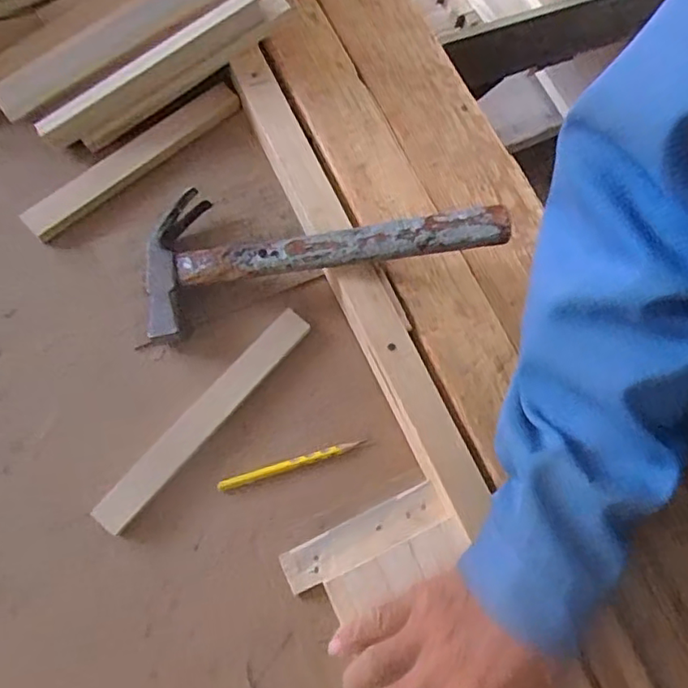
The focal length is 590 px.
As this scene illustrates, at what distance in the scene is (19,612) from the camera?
0.430 m

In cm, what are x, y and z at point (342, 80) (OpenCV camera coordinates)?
(-0.1, -24.4, 55.1)

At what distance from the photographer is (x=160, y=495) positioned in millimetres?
449

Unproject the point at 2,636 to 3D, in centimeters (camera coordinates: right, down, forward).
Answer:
(-24.5, 21.0, 42.7)

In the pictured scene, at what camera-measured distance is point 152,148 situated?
1.669ft

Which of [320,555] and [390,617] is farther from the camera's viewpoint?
[320,555]

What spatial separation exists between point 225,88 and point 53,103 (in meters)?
0.146

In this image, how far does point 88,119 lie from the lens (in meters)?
0.487

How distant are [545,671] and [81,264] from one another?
45.2cm

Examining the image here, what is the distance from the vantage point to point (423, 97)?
1.860 feet

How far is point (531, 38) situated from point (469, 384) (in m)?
0.521

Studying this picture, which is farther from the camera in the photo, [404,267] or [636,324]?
[404,267]

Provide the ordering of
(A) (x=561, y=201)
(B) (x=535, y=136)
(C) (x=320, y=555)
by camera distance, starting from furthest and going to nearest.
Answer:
(B) (x=535, y=136) > (C) (x=320, y=555) > (A) (x=561, y=201)

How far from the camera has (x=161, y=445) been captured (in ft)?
1.468

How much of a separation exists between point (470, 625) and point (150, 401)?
28.2cm

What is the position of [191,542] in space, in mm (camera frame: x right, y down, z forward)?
(-115, 150, 451)

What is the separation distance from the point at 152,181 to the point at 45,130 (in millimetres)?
88

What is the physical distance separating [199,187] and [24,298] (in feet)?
0.556

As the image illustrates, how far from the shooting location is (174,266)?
0.481 m

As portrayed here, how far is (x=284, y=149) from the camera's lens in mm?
525

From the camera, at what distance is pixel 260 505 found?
18.25 inches

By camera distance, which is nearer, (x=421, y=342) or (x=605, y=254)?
(x=605, y=254)

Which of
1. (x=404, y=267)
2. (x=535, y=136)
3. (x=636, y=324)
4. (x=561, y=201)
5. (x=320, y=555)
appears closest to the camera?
(x=636, y=324)
